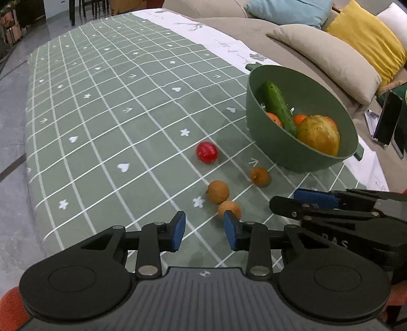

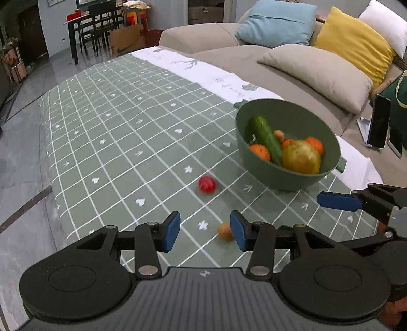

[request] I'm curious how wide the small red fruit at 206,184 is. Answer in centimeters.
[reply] It measures about 2.7 centimeters.
